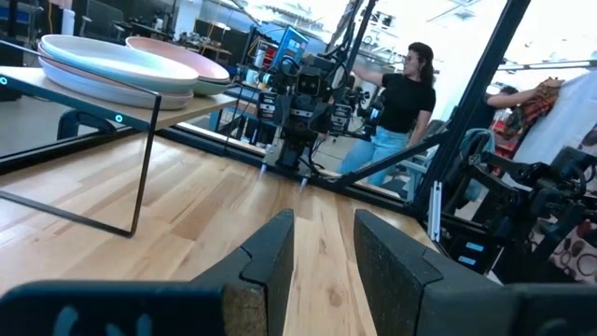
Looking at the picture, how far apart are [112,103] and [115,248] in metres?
0.169

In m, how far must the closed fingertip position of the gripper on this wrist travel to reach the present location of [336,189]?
0.682

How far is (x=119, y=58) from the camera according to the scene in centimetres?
47.0

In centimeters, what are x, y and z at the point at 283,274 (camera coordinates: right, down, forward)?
(-0.4, 2.6, 7.6)

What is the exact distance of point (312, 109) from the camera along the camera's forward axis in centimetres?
60.6

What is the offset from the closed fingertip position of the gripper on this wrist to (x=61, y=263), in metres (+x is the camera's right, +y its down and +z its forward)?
(-0.255, 0.076, 0.196)

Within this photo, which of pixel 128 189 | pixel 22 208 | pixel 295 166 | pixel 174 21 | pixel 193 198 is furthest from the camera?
pixel 174 21

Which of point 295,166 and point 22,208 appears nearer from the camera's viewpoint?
point 22,208

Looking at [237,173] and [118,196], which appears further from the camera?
[237,173]

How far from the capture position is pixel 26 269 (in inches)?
11.30

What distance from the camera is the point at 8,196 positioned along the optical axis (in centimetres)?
37.1

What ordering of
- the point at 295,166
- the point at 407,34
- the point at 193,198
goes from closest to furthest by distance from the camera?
the point at 193,198, the point at 295,166, the point at 407,34

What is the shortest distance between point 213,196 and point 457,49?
4.353 m

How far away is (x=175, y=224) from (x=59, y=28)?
170.33 inches

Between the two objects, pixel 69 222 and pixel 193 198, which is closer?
pixel 69 222

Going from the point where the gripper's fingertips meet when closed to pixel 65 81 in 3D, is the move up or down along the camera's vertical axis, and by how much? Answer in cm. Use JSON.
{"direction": "up", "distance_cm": 11.9}

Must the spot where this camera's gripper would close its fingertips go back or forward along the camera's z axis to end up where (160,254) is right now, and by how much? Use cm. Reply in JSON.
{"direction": "forward", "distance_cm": 25.6}

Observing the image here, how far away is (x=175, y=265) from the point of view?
1.169 feet

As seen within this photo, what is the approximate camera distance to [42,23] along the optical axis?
3267 mm

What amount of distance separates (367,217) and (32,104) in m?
3.873

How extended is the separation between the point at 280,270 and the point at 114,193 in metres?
0.472

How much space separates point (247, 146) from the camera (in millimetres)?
869

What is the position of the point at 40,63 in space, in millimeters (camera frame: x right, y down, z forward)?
(-293, -121, 336)

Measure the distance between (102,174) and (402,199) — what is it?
0.698 meters

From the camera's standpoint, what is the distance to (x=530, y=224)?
78.5cm

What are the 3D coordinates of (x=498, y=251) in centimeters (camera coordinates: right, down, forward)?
(52.9, 21.6, 79.8)

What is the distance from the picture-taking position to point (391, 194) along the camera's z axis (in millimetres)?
843
